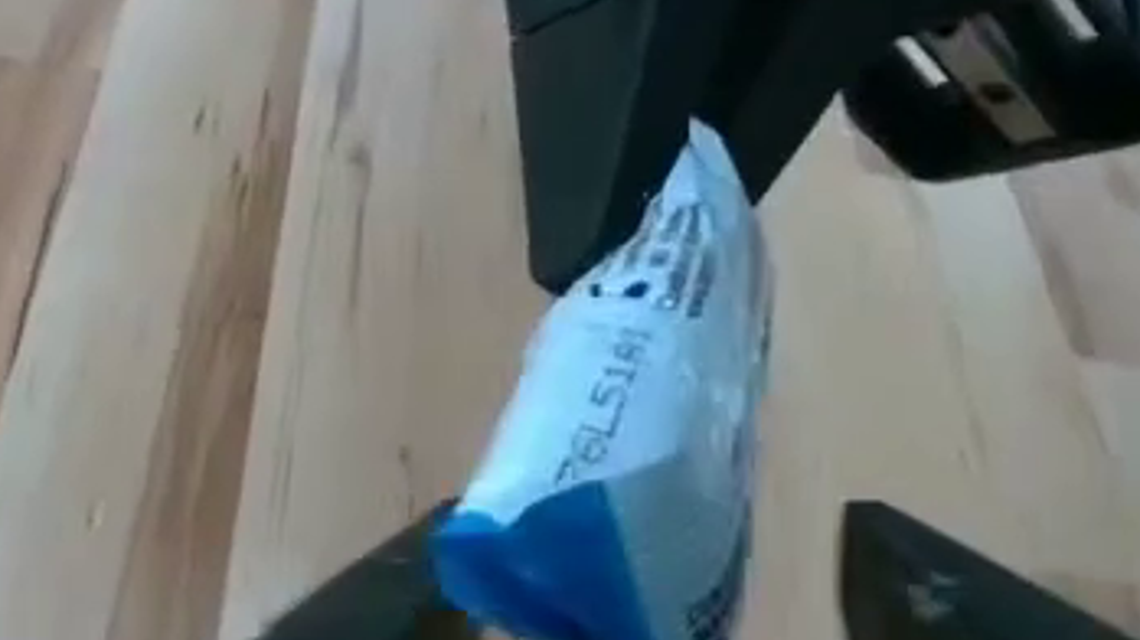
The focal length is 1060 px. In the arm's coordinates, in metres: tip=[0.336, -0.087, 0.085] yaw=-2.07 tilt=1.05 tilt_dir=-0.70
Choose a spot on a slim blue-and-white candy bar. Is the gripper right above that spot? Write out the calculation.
Slim blue-and-white candy bar: pixel (641, 442)
Going straight down, the gripper lands at: (676, 555)
Gap right in the image: about -0.015 m
Gap up in the image: about -0.007 m, after correcting for the viewing angle (in raw pixels, the point is above the landing spot)
Image right, in the arm's axes = (cos(yaw), sin(yaw)) = (cos(-2.07), sin(-2.07)) = (-0.479, -0.878)
Image up, in the arm's axes = (-sin(yaw), cos(yaw)) = (0.878, -0.479)
Move = gap right * image right + gap up * image up = -0.015 * (-0.479, -0.878) + (-0.007) * (0.878, -0.479) = (0.001, 0.017) m
Target = tip + move = (0.336, -0.087) + (0.001, 0.017) = (0.337, -0.070) m
Length of the move = sqrt(0.001^2 + 0.017^2) = 0.017 m
Lined up (within 0.02 m)? 0.017 < 0.02, so yes
